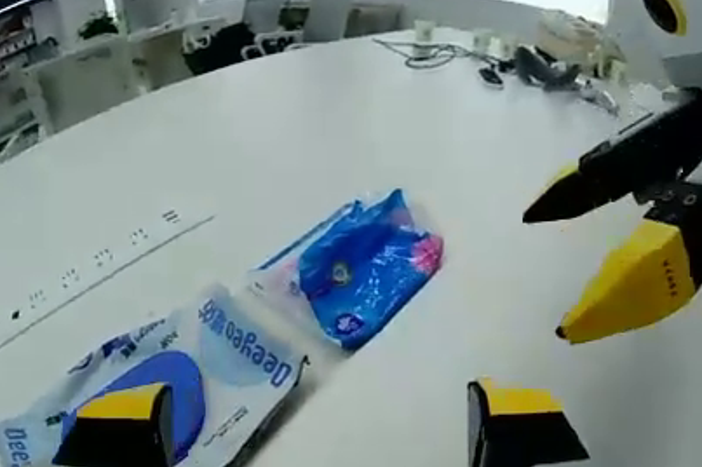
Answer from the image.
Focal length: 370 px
Please work out how wide the blue pouch seen at (366, 265) is.
[A] 4.2 centimetres
[B] 2.2 centimetres
[C] 7.8 centimetres

C

Tell me the distance between the camera and the blue pouch seen at (366, 265).
[A] 13.4 centimetres
[B] 6.3 centimetres
[C] 3.0 centimetres
[D] 28.5 centimetres

D

